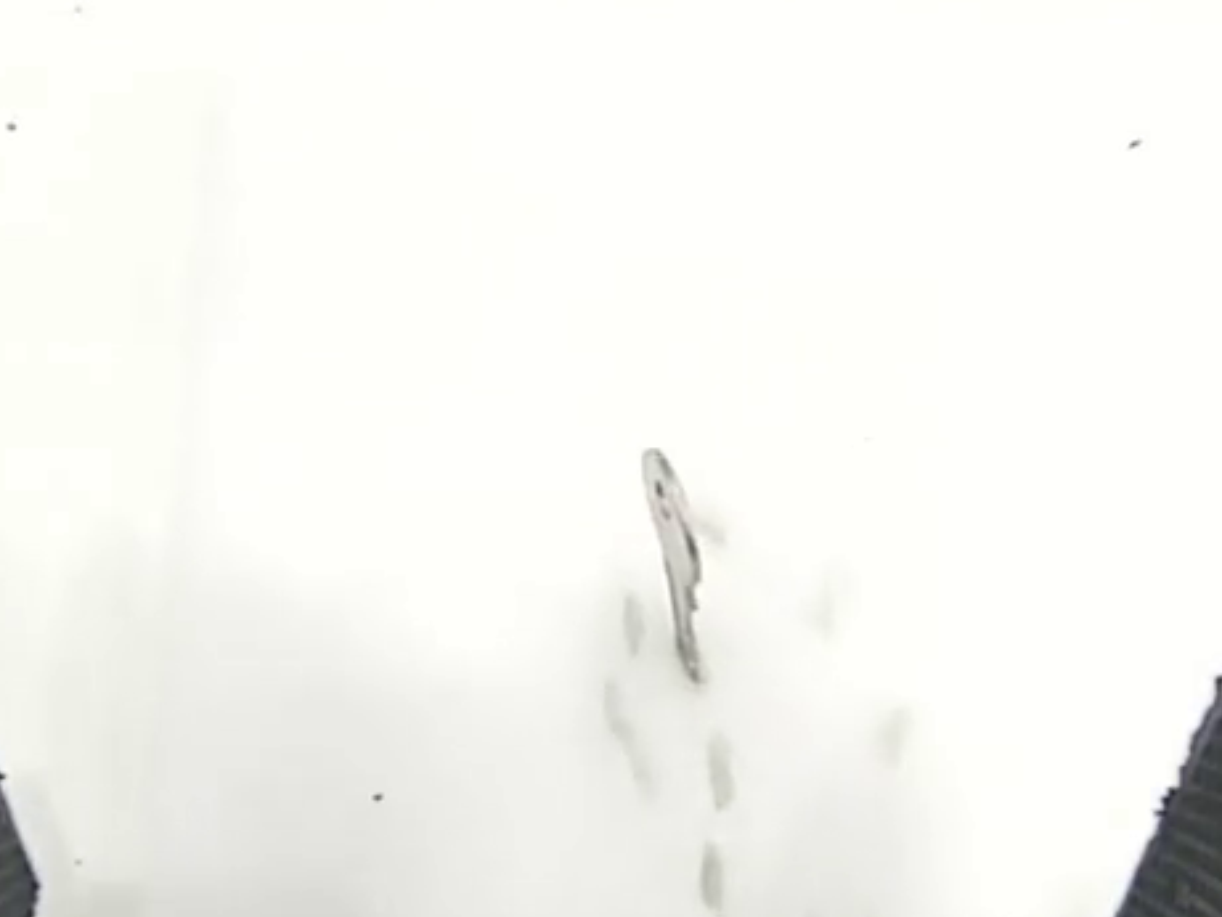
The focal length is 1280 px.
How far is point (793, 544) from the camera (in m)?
0.189
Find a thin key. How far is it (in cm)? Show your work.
Location: (661, 481)
Opposite edges: (659, 452), (703, 676)
Size in pixels = sqrt((703 - 659)^2 + (676 - 452)^2) = 228 px
Physical size: about 3.4 cm
Distance from the camera = focal length * physical size / size in pixels = 1280 * 3.4 / 228 = 19.1 cm
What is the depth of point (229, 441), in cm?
18.5
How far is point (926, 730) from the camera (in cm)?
18.3
